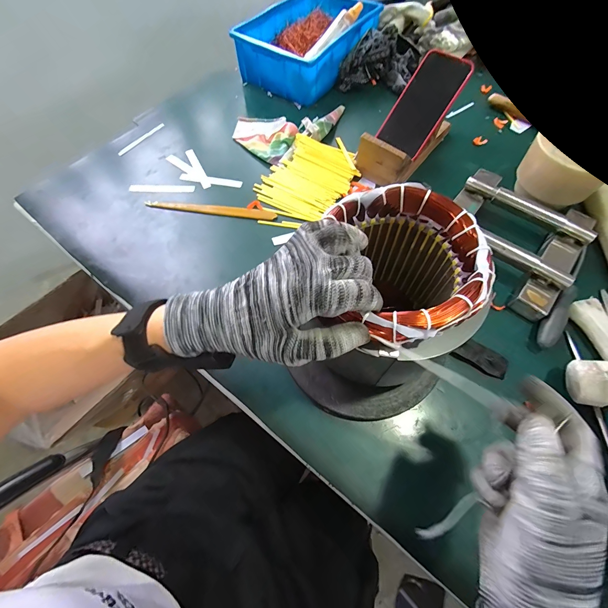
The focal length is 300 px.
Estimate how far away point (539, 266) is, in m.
0.403
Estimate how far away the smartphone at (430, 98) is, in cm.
48.5
